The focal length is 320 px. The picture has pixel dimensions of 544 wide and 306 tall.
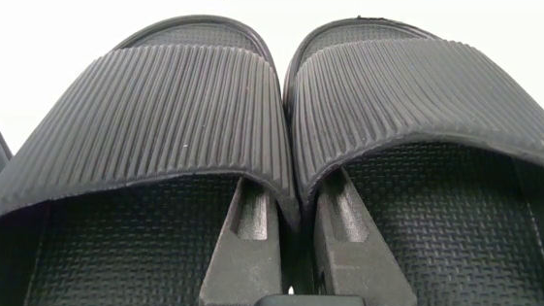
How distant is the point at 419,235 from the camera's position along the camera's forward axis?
0.101m

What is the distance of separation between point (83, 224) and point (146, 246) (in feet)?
0.065

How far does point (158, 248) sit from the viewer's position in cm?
10.1

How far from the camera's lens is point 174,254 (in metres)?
0.100

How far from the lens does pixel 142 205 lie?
108mm

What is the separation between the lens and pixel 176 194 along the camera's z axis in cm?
10.9

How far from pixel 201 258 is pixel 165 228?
0.052 feet

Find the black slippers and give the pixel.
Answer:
(191, 101)

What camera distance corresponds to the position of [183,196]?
0.361 ft

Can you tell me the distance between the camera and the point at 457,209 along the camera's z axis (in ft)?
0.344

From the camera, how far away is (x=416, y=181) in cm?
11.3

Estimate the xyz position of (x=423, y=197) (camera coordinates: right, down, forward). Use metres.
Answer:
(0.052, 0.015, 0.109)

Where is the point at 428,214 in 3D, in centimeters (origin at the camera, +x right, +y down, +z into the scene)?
(5.2, 2.0, 10.6)
